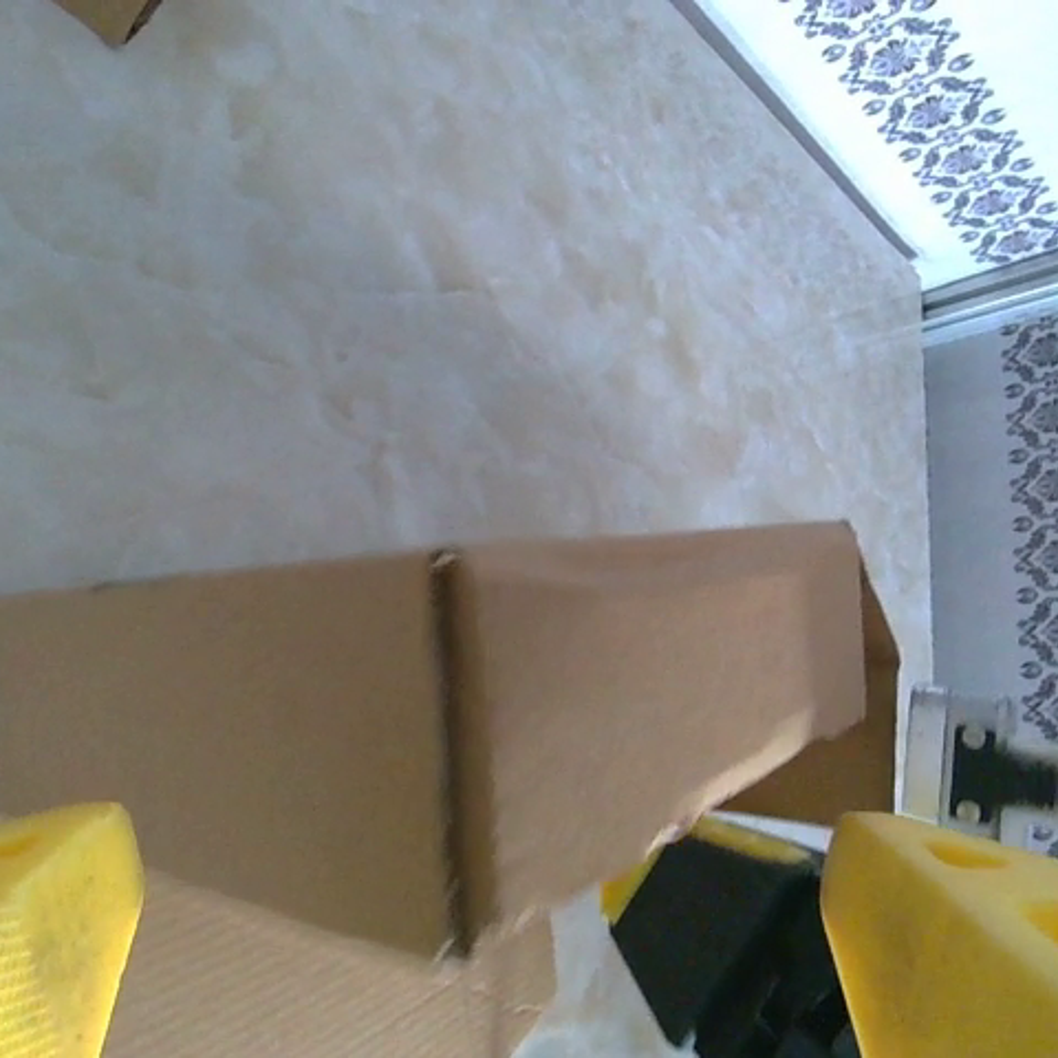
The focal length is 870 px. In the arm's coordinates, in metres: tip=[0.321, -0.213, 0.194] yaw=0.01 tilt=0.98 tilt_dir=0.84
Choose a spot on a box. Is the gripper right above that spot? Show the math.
Box: pixel (384, 754)
Going straight down, the gripper lands at: (39, 780)
Error right in the image: about 0.007 m
Error up in the image: about 0.009 m
Image right, in the arm's axes = (cos(yaw), sin(yaw)) = (cos(0.01), sin(0.01)) = (1.000, 0.010)
Image up, in the arm's axes = (-sin(yaw), cos(yaw)) = (-0.010, 1.000)
Move = error right * image right + error up * image up = 0.007 * (1.000, 0.010) + 0.009 * (-0.010, 1.000) = (0.007, 0.009) m
Goal = tip + move = (0.321, -0.213) + (0.007, 0.009) = (0.328, -0.204) m
Length of the move = sqrt(0.007^2 + 0.009^2) = 0.011 m
Lined up (within 0.02 m)? 0.011 < 0.02, so yes
